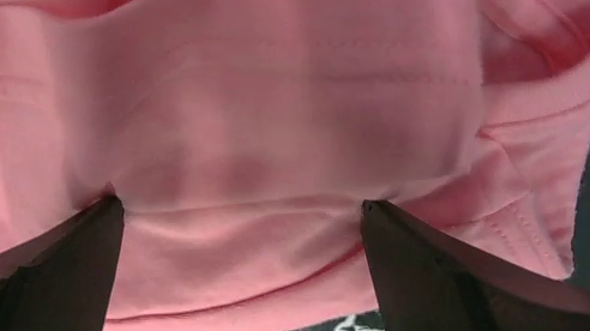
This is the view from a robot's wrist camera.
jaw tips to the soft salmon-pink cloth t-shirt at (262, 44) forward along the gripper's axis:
0.011m
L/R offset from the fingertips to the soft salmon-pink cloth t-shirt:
Right 0.006m
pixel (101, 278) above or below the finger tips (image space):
Below
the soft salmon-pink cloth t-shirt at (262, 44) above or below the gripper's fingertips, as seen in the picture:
Above
